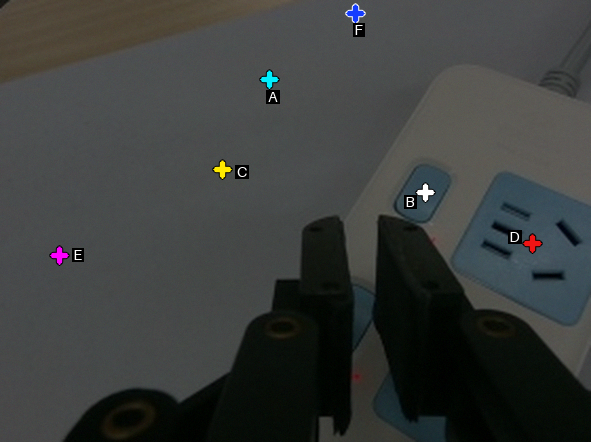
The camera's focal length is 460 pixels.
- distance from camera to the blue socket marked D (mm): 117
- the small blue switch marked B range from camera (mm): 129
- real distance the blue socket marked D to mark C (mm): 115
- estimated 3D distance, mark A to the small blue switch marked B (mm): 99
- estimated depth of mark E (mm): 179
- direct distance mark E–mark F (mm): 160
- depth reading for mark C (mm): 182
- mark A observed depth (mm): 197
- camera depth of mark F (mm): 204
